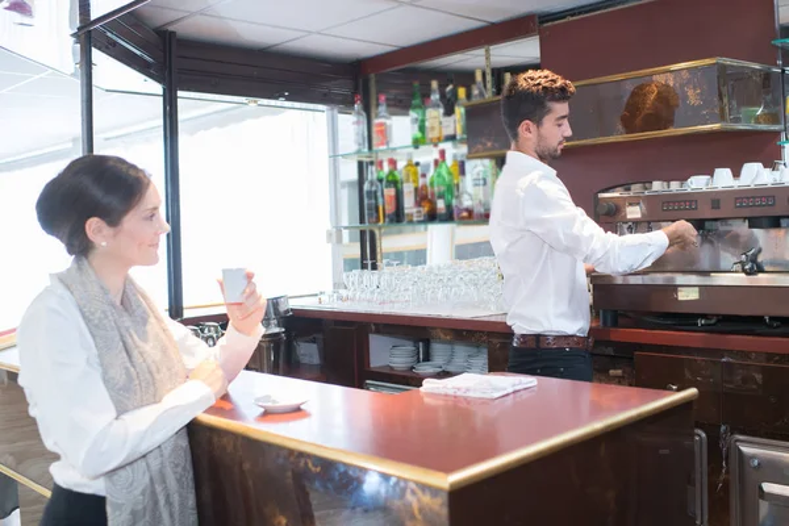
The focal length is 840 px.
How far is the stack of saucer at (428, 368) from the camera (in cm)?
403.1
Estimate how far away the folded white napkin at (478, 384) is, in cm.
203.1
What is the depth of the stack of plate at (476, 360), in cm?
389.5
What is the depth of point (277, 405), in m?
1.945
